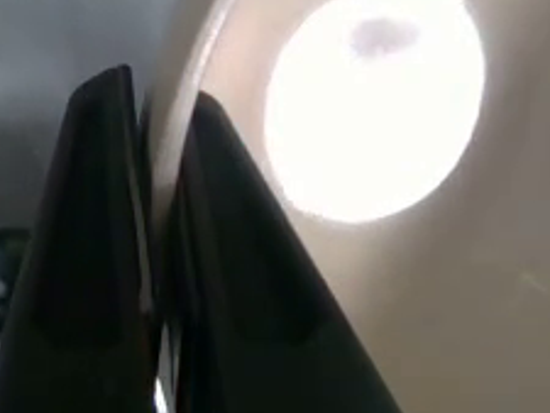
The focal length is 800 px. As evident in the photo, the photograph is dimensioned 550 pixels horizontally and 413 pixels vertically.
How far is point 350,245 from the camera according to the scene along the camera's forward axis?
181 millimetres

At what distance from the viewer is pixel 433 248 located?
0.613ft

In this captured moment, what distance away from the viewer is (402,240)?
186 millimetres

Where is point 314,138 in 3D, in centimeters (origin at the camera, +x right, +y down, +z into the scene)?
(0.7, -1.4, 17.0)

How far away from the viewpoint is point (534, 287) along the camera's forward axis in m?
0.185

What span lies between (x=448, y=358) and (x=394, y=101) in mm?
54

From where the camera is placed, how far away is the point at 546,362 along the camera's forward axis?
18.0cm

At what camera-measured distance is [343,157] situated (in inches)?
6.91

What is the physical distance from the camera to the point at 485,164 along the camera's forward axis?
189mm

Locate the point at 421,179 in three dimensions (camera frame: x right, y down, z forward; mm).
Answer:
(31, -6, 186)

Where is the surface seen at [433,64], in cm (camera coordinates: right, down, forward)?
(3.2, -3.0, 17.7)

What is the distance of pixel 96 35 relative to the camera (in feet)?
2.236

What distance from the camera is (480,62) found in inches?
7.14

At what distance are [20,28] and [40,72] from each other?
41mm
